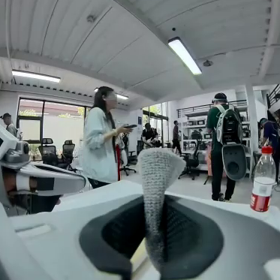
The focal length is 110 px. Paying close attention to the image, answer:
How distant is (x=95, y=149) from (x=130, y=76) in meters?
2.845

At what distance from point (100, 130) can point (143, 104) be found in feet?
14.709

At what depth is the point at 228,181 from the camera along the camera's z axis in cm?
130.4

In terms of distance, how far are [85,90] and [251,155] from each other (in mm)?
5661

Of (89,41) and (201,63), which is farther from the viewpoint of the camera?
(201,63)

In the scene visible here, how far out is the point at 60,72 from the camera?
8.241ft

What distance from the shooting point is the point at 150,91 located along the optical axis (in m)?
4.011

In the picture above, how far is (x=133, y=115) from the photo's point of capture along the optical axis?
6008 millimetres

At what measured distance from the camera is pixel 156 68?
2.598 m

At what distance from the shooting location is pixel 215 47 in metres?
1.587

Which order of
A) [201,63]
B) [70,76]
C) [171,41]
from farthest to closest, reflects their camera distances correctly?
[70,76]
[201,63]
[171,41]

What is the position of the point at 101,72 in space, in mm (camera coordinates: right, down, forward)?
(-1109, -1815, 2792)

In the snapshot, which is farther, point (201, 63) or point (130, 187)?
point (201, 63)

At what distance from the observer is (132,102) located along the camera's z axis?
5.403 metres

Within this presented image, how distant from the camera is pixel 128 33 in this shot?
60.56 inches

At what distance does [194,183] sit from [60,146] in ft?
14.957

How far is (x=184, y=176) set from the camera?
9.617 feet

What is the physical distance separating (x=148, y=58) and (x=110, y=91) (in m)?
1.854

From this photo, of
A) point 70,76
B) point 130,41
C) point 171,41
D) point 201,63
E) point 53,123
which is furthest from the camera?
point 53,123

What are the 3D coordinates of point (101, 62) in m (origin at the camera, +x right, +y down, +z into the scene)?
(-0.975, -1.827, 2.348)

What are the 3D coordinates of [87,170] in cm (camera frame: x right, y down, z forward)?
(-46.3, 26.2, 94.8)

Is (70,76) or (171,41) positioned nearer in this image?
(171,41)

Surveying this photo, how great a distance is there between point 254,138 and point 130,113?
5.356m
